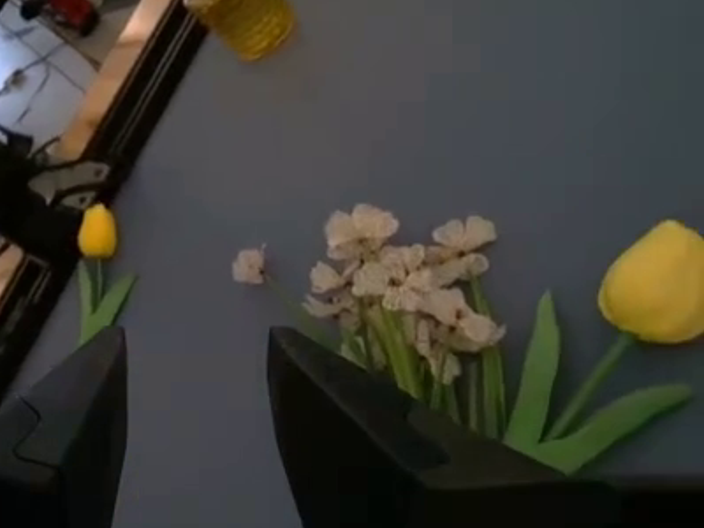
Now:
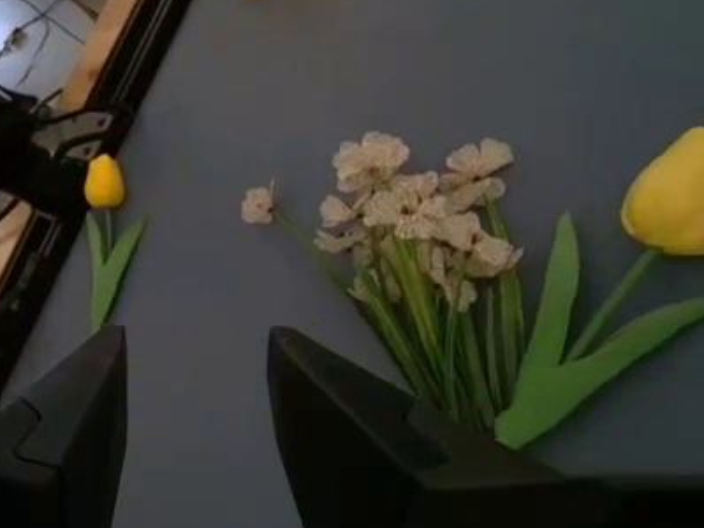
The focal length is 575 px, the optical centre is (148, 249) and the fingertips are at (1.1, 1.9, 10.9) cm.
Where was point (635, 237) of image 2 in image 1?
[612, 322]
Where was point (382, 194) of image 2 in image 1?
[371, 265]
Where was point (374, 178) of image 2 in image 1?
[363, 248]
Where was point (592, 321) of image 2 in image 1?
[571, 402]
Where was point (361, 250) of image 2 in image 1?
[348, 317]
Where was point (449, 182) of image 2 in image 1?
[435, 255]
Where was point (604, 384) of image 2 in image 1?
[584, 465]
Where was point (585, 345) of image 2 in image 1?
[564, 426]
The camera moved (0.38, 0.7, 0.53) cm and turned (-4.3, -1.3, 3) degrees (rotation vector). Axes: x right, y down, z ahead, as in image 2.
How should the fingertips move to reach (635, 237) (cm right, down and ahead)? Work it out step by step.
Match in image 1: (612, 322)
Lens distortion: small
With the camera's turn undone = (612, 322) rotated by (4.3, 1.3, -3) degrees = (634, 254)
Disparity in y = 254 - 237 = 17 px
Pixels from centre = 254 - 249 = 5 px
Depth = (focal length × move down - pixels from centre × move ahead) / disparity = (575 × 0.7 - 5 × 0.53) / 17 = (402.5 - 2.65) / 17 = 399.85 / 17 = 23.5 cm
Right of the camera ≈ 20.2 cm
Down from the camera ≈ -0.5 cm
From the fingertips = (right, down, depth) - fingertips = (20.2, -0.5, 23.5) - (1.1, 1.9, 10.9) = (19.1, -2.4, 12.6) cm
Between the fingers? no
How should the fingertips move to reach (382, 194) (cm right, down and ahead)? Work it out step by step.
Match in image 1: (371, 265)
Lens distortion: small
With the camera's turn undone = (371, 265) rotated by (4.3, 1.3, -3) degrees = (386, 210)
Disparity in y = 210 - 194 = 16 px
Pixels from centre = 210 - 249 = -39 px
Depth = (focal length × move down - pixels from centre × move ahead) / disparity = (575 × 0.7 - (-39) × 0.53) / 16 = (402.5 - (-20.67)) / 16 = 423.17 / 16 = 26.4 cm
Right of the camera = (x - centre x) × depth / focal length = (382 - 148) × 26.4 / 575 = 10.7 cm
Down from the camera = (y - centre y) × depth / focal length = (194 - 249) × 26.4 / 575 = -2.5 cm
From the fingertips = (right, down, depth) - fingertips = (10.7, -2.5, 26.4) - (1.1, 1.9, 10.9) = (9.6, -4.4, 15.5) cm
Between the fingers? no
